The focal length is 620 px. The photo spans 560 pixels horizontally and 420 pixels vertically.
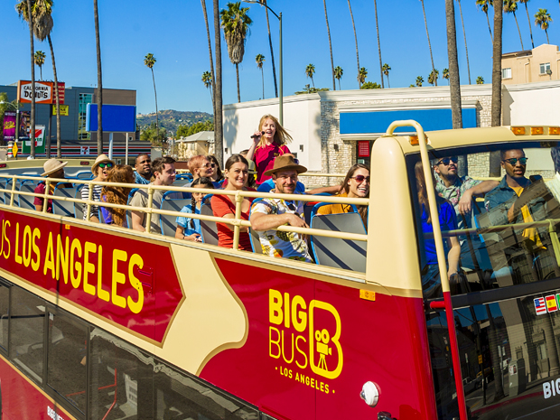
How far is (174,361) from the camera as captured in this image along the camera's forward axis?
400 centimetres

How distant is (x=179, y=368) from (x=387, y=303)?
6.24 ft

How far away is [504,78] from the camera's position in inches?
2025

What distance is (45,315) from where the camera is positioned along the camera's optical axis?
585cm

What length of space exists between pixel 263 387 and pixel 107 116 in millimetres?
49334

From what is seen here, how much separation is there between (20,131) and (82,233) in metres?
71.1

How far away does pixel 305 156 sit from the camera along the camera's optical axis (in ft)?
119

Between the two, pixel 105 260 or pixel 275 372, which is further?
pixel 105 260

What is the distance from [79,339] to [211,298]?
2.12 m

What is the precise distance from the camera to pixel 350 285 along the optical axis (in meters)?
2.67

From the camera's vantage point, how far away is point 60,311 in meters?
5.61

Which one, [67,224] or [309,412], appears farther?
[67,224]

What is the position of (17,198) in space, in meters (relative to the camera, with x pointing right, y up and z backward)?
(-2.91, 0.13, -7.20)

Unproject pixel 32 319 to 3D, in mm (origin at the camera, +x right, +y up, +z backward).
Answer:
(-2336, -1043, -6129)

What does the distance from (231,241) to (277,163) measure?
2.25ft

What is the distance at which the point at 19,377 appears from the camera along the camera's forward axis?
629 cm

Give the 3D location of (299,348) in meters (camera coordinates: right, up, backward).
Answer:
(0.10, -0.66, -2.96)

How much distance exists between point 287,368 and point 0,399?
195 inches

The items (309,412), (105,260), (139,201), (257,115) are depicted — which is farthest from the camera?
(257,115)

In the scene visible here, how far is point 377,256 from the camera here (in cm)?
256

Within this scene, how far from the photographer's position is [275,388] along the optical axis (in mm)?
3122

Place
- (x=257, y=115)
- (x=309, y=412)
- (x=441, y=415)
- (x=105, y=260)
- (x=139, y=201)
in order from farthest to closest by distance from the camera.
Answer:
(x=257, y=115) > (x=139, y=201) > (x=105, y=260) > (x=309, y=412) > (x=441, y=415)

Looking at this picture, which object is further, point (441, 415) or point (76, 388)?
point (76, 388)
